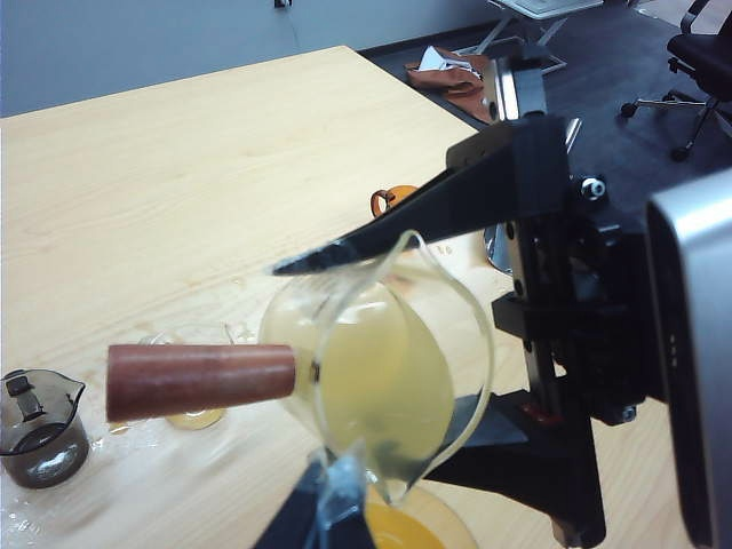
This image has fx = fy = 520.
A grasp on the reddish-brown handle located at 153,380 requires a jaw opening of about 16 millimetres.
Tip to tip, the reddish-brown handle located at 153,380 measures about 45 millimetres.
